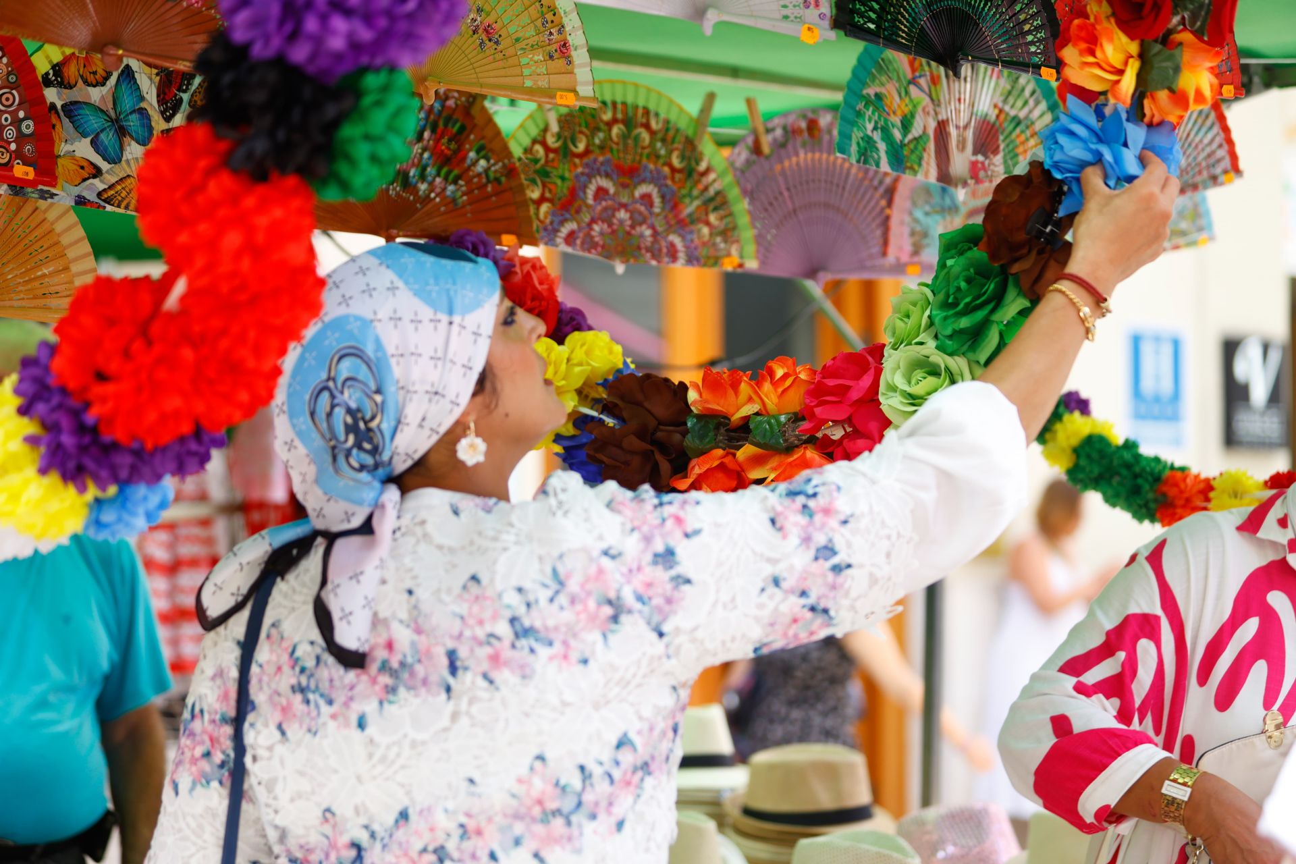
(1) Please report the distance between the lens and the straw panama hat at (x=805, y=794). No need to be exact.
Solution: 220cm.
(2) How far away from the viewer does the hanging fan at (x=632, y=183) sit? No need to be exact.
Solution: 194cm.
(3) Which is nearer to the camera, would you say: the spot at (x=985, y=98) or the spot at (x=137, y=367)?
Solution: The spot at (x=137, y=367).
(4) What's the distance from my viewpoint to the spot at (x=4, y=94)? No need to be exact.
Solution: 160cm.
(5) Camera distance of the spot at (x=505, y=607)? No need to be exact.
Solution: 124cm.
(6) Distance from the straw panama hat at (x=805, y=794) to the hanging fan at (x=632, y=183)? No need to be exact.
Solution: 76cm.
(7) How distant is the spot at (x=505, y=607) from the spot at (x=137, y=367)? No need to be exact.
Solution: 28cm.
